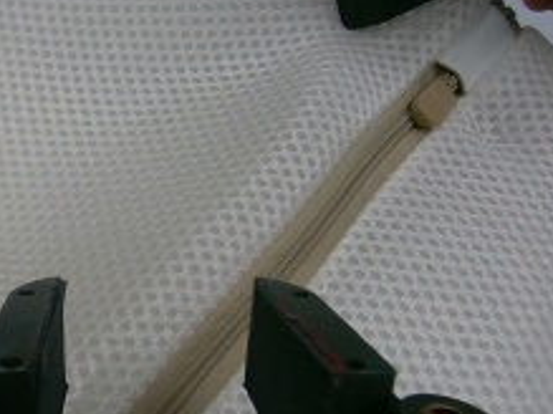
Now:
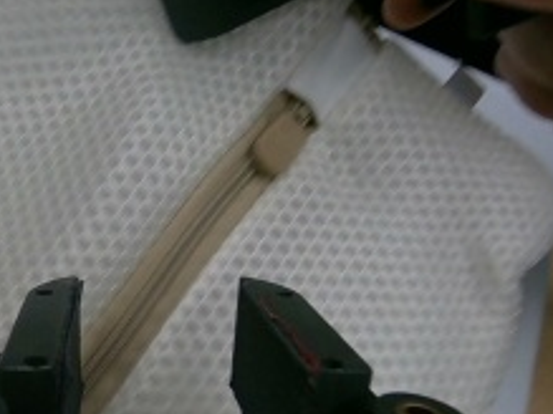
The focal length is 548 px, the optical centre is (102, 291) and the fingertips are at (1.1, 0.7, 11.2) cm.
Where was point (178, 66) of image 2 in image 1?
[344, 44]
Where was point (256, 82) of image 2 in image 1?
[412, 54]
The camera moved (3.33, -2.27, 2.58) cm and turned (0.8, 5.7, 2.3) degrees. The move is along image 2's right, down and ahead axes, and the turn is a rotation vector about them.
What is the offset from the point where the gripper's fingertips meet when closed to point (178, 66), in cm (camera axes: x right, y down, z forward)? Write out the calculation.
Match in image 1: (344, 44)
Lens distortion: small
Without the rotation = (344, 44) rotated by (-0.8, -5.7, -2.3) degrees = (271, 54)
Disparity in x = 271 - 178 = 93 px
Pixels from centre = 271 - 102 = 169 px
Depth = (focal length * move right - pixels from centre * move ahead) / disparity = (548 * 3.33 - 169 * 2.58) / 93 = (1824.84 - 436.02) / 93 = 1388.82 / 93 = 14.9 cm
Right of the camera = (x - centre x) * depth / focal length = (178 - 102) * 14.9 / 548 = 2.1 cm
Down from the camera = (y - centre y) * depth / focal length = (66 - 291) * 14.9 / 548 = -6.1 cm
Offset = (right, down, depth) - fingertips = (2.1, -6.1, 14.9) - (1.1, 0.7, 11.2) = (1.0, -6.8, 3.7) cm
Between the fingers? no
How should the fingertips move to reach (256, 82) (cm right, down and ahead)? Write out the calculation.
Match in image 1: (412, 54)
Lens distortion: small
Without the rotation = (412, 54) rotated by (-0.8, -5.7, -2.3) degrees = (333, 64)
Disparity in x = 333 - 256 = 77 px
Pixels from centre = 333 - 102 = 231 px
Depth = (focal length * move right - pixels from centre * move ahead) / disparity = (548 * 3.33 - 231 * 2.58) / 77 = (1824.84 - 595.98) / 77 = 1228.86 / 77 = 16.0 cm
Right of the camera = (x - centre x) * depth / focal length = (256 - 102) * 16.0 / 548 = 4.5 cm
Down from the camera = (y - centre y) * depth / focal length = (82 - 291) * 16.0 / 548 = -6.1 cm
Offset = (right, down, depth) - fingertips = (4.5, -6.1, 16.0) - (1.1, 0.7, 11.2) = (3.4, -6.8, 4.8) cm
Between the fingers? no
